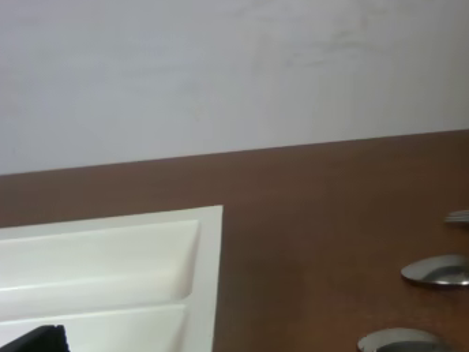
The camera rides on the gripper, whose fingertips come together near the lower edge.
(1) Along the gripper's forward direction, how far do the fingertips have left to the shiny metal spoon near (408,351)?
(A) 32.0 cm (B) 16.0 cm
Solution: B
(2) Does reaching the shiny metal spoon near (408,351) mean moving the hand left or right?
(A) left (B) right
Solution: B
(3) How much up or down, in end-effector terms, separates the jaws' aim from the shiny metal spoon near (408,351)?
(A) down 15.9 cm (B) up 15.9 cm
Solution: A
